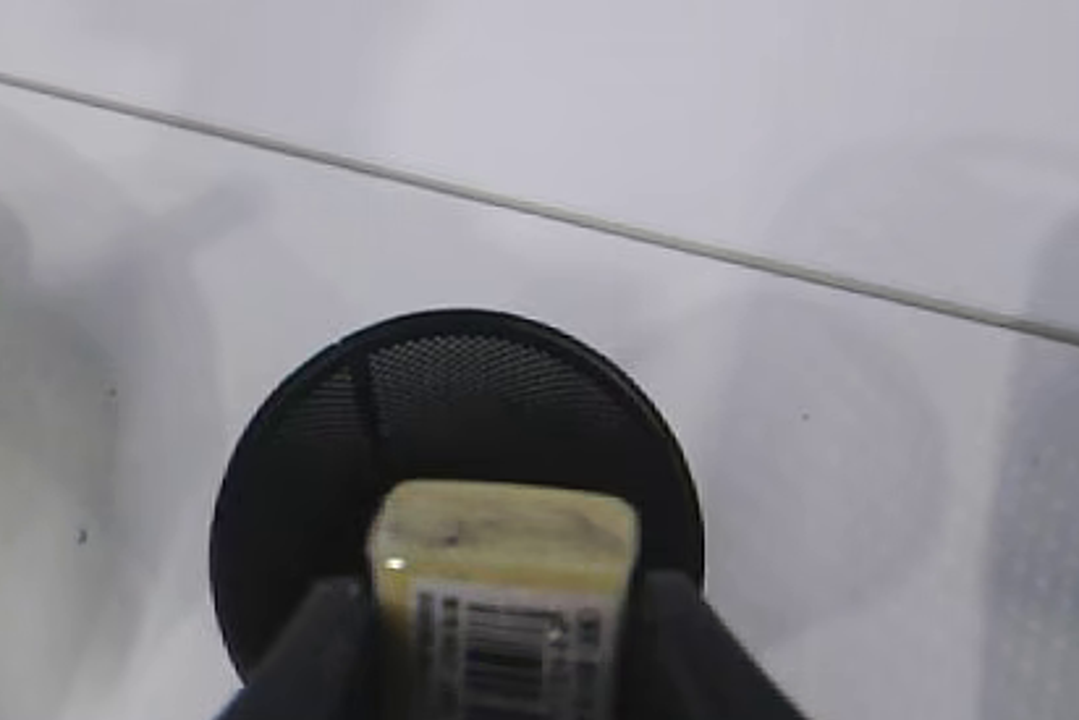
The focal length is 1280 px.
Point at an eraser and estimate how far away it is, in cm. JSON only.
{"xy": [501, 661], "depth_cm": 10.7}
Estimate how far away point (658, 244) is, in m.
0.352
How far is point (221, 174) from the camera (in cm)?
35.6
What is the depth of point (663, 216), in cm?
35.5
